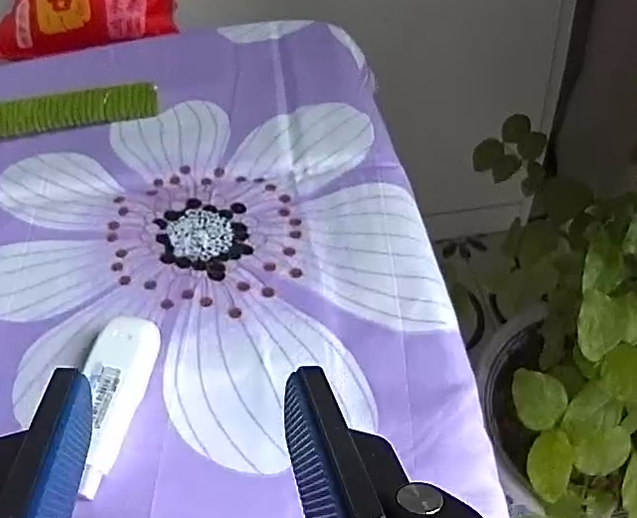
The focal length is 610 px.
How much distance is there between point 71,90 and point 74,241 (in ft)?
0.383

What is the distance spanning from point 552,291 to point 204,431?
41.2cm

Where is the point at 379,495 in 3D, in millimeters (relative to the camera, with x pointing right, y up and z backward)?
(10, -34, -85)

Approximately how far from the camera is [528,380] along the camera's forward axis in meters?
0.452

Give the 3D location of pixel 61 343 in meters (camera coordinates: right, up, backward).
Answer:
(-0.115, -0.039, -0.257)

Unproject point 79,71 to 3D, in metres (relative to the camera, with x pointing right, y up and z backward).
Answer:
(-0.171, 0.138, -0.407)

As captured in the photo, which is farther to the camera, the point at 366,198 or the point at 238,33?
the point at 238,33

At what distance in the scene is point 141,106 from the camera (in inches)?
14.15

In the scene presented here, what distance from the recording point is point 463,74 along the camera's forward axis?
0.755 meters

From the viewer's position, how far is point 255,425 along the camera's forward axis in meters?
0.234

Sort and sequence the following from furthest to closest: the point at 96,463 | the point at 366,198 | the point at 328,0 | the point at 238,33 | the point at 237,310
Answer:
1. the point at 328,0
2. the point at 238,33
3. the point at 366,198
4. the point at 237,310
5. the point at 96,463

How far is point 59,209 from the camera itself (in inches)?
12.32

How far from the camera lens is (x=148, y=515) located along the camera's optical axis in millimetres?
207

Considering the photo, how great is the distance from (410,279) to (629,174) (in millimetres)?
604

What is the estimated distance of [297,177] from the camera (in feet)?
1.073

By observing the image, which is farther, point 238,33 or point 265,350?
point 238,33

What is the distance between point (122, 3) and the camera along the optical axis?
44.4 centimetres

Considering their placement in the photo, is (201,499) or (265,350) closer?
(201,499)

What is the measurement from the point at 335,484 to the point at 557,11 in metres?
0.771

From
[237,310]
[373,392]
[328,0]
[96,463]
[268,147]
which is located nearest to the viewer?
[96,463]

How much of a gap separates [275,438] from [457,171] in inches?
27.93

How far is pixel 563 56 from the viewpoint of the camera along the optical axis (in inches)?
29.74

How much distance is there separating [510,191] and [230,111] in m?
0.666
